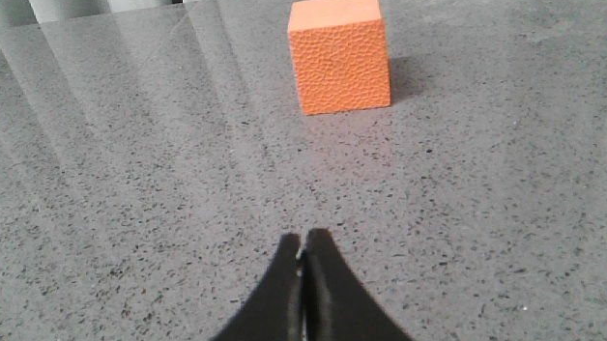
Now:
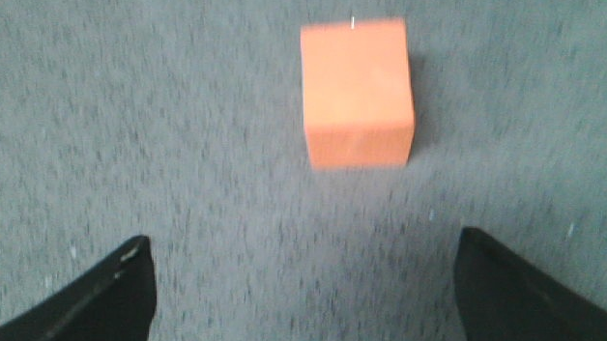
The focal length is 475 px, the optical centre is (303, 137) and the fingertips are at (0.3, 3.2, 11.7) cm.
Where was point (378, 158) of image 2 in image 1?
[362, 95]
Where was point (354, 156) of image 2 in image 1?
[338, 89]
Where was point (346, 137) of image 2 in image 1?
[325, 38]
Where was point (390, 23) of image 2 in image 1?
out of view
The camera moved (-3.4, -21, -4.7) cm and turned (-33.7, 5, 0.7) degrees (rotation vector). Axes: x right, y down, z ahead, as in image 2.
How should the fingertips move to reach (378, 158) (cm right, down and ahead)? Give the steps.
Match in image 1: (362, 95)
Lens distortion: small
With the camera's turn undone = (362, 95) rotated by (33.7, -5, -0.7) degrees = (327, -243)
Disparity in y = -243 - 158 = -401 px
Pixels from centre = -243 - 137 = -380 px
Depth = (focal length * move down - pixels from centre * move ahead) / disparity = (475 * (-21) - (-380) * (-4.7)) / (-401) = (-9975 - 1786) / (-401) = -11761 / (-401) = 29.3 cm
Right of the camera = (x - centre x) * depth / focal length = (378 - 303) * 29.3 / 475 = 4.6 cm
Down from the camera = (y - centre y) * depth / focal length = (158 - 137) * 29.3 / 475 = 1.3 cm
Offset = (right, down, depth) - fingertips = (4.6, 1.3, 29.3) - (0.3, 3.2, 11.7) = (4.3, -1.9, 17.6) cm
Between the fingers? no
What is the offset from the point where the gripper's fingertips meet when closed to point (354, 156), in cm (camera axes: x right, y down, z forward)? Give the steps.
Match in image 1: (338, 89)
Lens distortion: small
With the camera's turn undone = (338, 89) rotated by (33.7, -5, -0.7) degrees = (296, -254)
Disparity in y = -254 - 156 = -410 px
Pixels from centre = -254 - 137 = -391 px
Depth = (focal length * move down - pixels from centre * move ahead) / disparity = (475 * (-21) - (-391) * (-4.7)) / (-410) = (-9975 - 1837.7) / (-410) = -11812.7 / (-410) = 28.8 cm
Right of the camera = (x - centre x) * depth / focal length = (354 - 303) * 28.8 / 475 = 3.1 cm
Down from the camera = (y - centre y) * depth / focal length = (156 - 137) * 28.8 / 475 = 1.2 cm
Offset = (right, down, depth) - fingertips = (3.1, 1.2, 28.8) - (0.3, 3.2, 11.7) = (2.8, -2.0, 17.1) cm
Between the fingers? no
